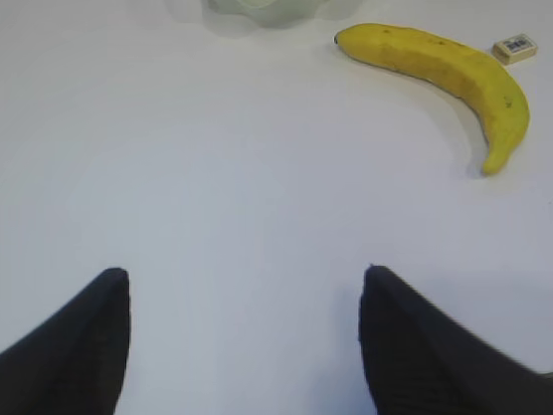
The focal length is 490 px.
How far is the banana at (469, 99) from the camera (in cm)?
43.3
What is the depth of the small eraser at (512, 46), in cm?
49.0
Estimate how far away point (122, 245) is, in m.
0.380
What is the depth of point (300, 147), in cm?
42.3
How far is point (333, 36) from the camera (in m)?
0.506
